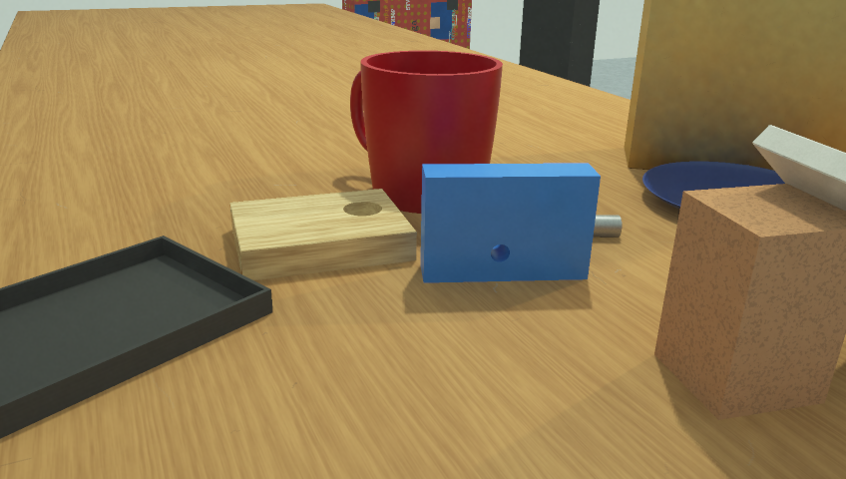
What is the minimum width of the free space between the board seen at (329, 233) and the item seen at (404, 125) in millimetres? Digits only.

10

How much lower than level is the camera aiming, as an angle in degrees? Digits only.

24

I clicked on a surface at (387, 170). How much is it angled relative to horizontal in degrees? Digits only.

84

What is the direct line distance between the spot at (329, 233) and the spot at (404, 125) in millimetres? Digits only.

96

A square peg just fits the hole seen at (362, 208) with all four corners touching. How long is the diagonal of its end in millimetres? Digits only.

24

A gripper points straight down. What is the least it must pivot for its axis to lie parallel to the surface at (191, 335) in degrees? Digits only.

0

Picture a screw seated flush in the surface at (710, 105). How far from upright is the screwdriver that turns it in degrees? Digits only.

90

